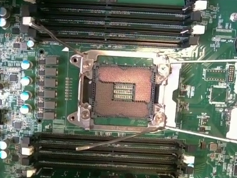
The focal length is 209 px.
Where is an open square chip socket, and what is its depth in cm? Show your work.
Position in the image: (122, 91)
Edges: (78, 89), (172, 93)
Apparent span = √((172 − 78)² + (93 − 89)²) = 94 px
Actual span ≈ 8.7 cm
Depth = focal length × actual span ÷ apparent span = 209 × 8.7 ÷ 94 = 19.3 cm
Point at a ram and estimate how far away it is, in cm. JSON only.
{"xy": [150, 176], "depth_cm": 19.7}
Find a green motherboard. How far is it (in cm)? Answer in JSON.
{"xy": [218, 104], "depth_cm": 20.1}
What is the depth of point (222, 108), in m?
0.201
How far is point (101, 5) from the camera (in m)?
0.191
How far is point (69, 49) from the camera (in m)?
0.198
